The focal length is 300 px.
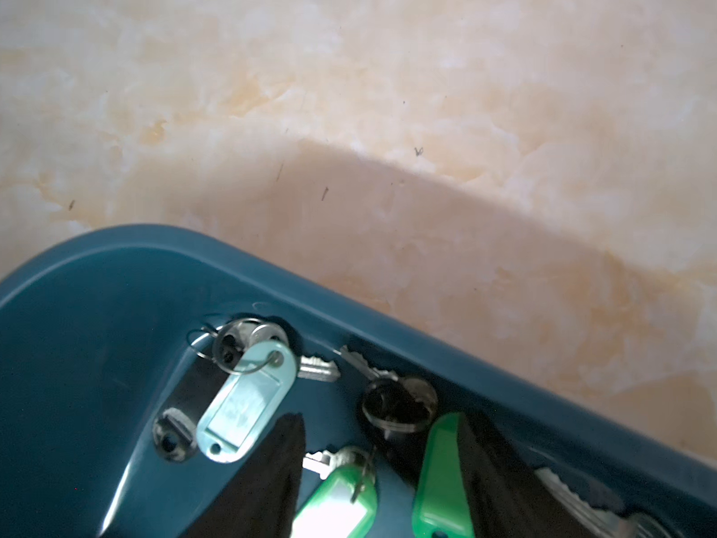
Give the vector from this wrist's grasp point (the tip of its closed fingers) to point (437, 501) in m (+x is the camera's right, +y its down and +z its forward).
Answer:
(0.021, 0.026, 0.008)

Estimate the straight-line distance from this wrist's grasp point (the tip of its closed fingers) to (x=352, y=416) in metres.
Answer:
0.03

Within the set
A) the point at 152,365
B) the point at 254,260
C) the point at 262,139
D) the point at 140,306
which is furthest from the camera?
the point at 262,139

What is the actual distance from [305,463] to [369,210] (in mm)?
101

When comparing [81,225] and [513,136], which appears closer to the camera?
[513,136]

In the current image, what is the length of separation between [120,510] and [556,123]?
0.790ft

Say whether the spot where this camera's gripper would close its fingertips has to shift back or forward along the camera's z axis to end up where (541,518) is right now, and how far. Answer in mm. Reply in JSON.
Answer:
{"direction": "back", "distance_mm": 39}

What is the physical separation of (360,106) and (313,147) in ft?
0.10

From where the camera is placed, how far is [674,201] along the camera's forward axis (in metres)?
0.12

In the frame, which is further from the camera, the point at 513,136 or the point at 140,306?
the point at 513,136

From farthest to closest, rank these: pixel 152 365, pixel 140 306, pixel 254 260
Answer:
pixel 152 365
pixel 140 306
pixel 254 260

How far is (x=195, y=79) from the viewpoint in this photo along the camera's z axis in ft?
0.54

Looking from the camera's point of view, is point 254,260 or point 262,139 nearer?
point 254,260

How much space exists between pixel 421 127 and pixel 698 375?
0.482ft

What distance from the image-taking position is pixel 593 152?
128 mm

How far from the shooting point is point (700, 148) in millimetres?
122

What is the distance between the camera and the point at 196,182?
153mm

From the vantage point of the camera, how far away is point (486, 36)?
0.15 m

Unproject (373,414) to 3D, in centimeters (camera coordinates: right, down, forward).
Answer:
(0.6, 5.1, 11.5)

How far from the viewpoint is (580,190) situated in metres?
0.13

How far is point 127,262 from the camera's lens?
0.268 ft

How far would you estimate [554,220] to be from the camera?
0.412ft

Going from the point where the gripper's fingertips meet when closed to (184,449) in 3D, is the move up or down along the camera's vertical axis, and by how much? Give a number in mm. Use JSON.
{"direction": "down", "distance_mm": 18}

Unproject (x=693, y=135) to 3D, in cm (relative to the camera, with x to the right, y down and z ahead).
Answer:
(14.9, -5.5, 12.3)

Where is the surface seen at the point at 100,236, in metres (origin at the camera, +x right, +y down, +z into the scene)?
(-0.062, -0.007, 0.077)

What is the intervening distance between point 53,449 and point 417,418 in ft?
0.40

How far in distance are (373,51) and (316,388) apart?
0.15 metres
